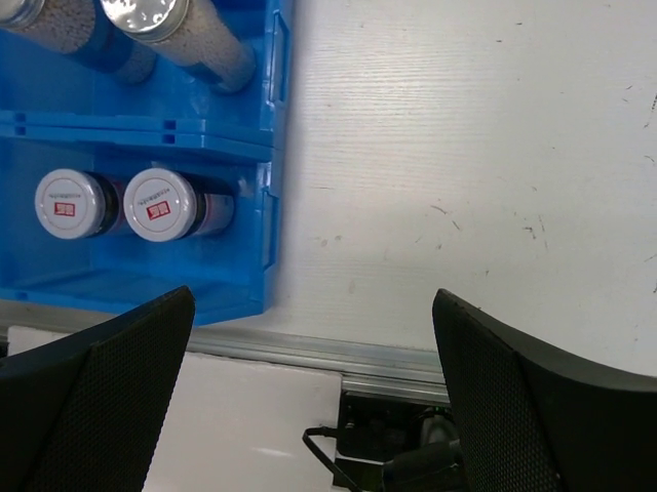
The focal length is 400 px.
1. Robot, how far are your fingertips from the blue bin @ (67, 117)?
0.294 meters.
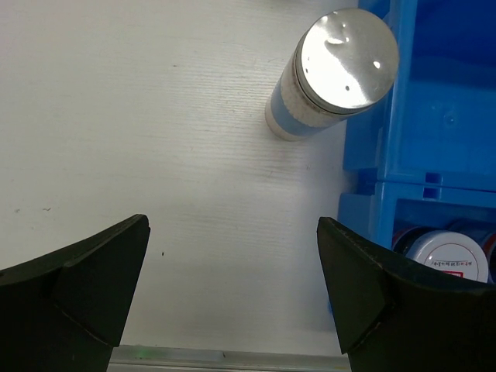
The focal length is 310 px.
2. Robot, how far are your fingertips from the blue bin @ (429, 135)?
0.280 meters.
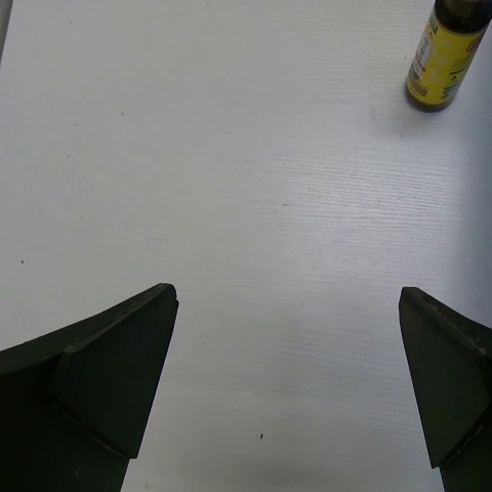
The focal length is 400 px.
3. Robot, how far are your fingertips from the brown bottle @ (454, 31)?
0.213 meters.
